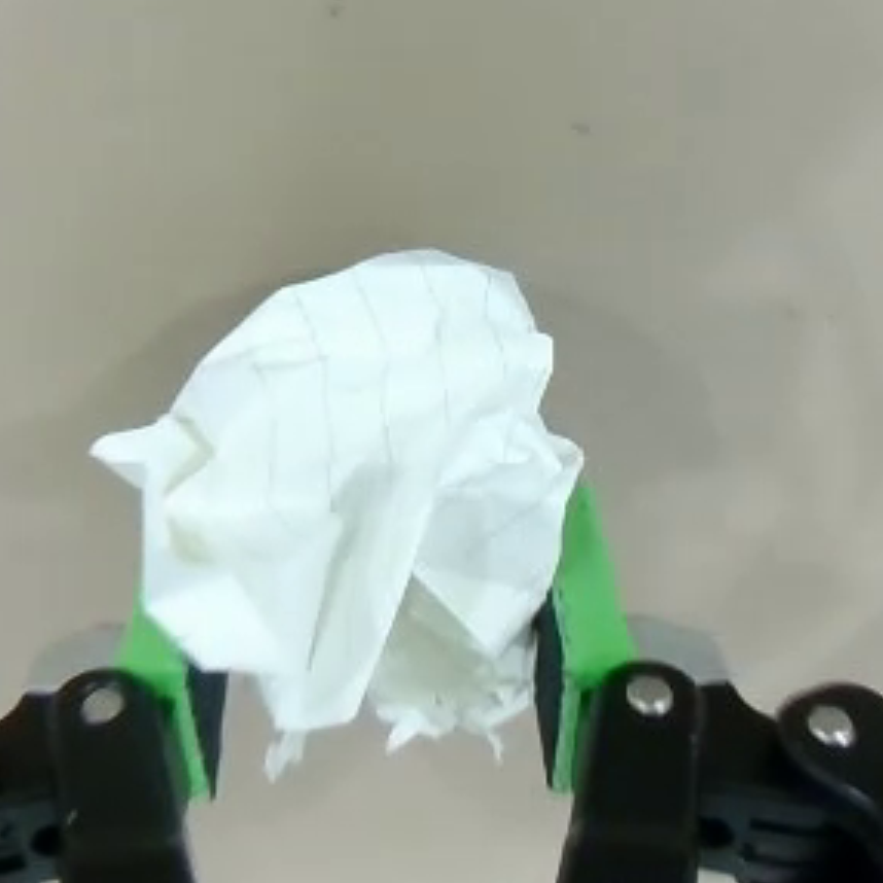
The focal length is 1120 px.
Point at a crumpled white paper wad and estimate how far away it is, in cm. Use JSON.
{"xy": [362, 514], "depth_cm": 11.5}
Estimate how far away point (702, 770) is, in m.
0.10
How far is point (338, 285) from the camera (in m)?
0.12
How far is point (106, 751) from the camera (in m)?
0.09
